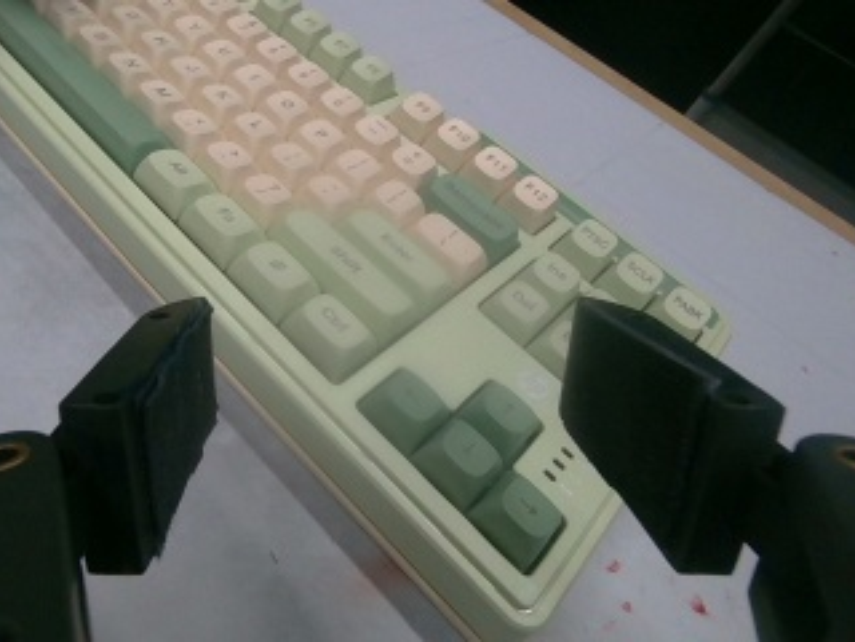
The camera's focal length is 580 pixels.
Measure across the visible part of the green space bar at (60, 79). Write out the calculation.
Actual span ≈ 1.8 cm
Edge pixels: (48, 93), (83, 57)
Apparent span = sqrt((83 - 48)^2 + (93 - 57)^2) = 50 px
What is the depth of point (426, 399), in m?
0.151
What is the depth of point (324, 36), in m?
0.248
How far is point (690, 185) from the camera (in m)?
0.347
